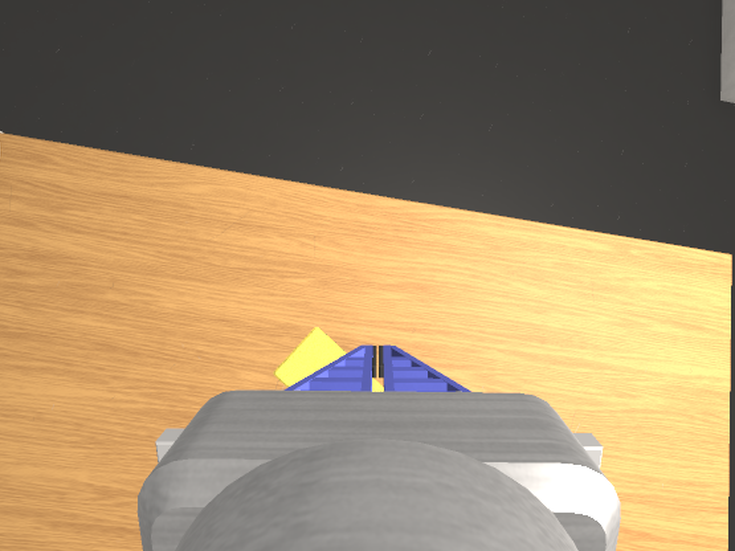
Of pixel column 619, row 445 and pixel column 85, row 66, the shallower in depth is pixel column 619, row 445.
Of pixel column 123, row 297 and pixel column 370, row 160, the shallower in depth is pixel column 123, row 297.
Of pixel column 43, row 411 and pixel column 513, row 89, the shallower in depth is pixel column 43, row 411.
In this image, the depth of pixel column 141, row 506 is roughly 6.4 centimetres.
